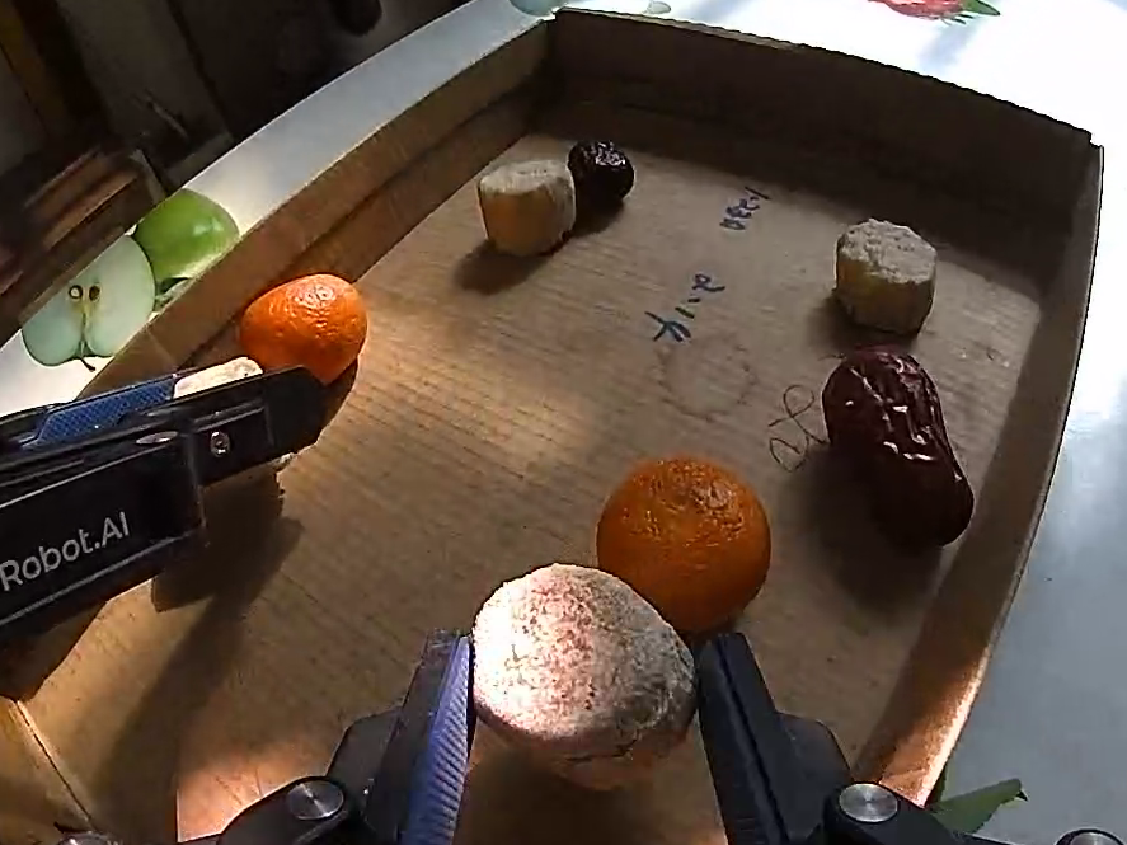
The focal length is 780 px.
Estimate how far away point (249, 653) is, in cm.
16.4
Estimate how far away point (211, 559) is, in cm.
18.1
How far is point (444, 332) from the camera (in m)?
0.215
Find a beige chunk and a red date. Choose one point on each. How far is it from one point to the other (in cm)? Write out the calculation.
Beige chunk: at (581, 674), depth: about 10.5 cm
Red date: at (884, 416), depth: about 14.8 cm
Gap in the image plane: about 7.2 cm
Depth gap = 14.8 - 10.5 = 4.3 cm
Distance = sqrt(gap in the image plane^2 + depth gap^2) = sqrt(7.2^2 + 4.3^2) = 8.4 cm
